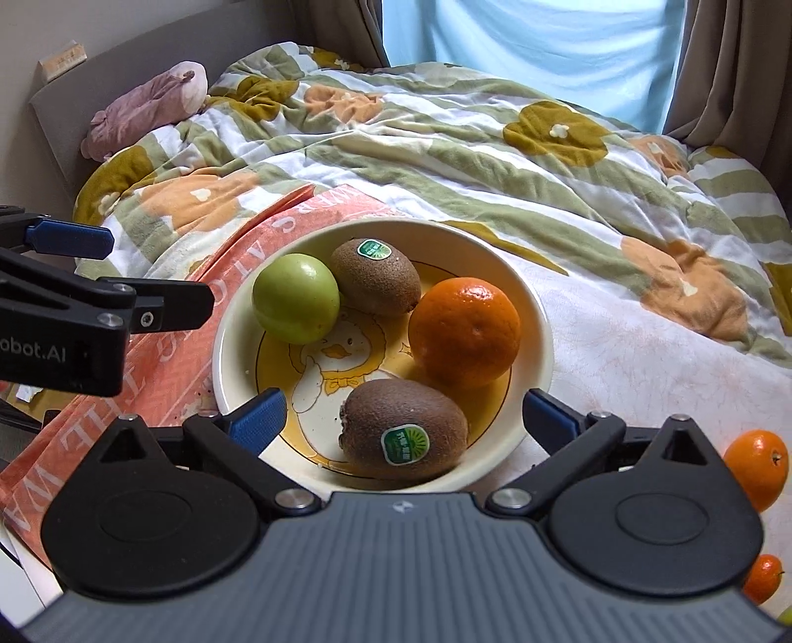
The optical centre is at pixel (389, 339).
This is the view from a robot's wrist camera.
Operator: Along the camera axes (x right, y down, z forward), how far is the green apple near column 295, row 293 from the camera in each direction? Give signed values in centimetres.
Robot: (-6.0, -0.6, 20.8)
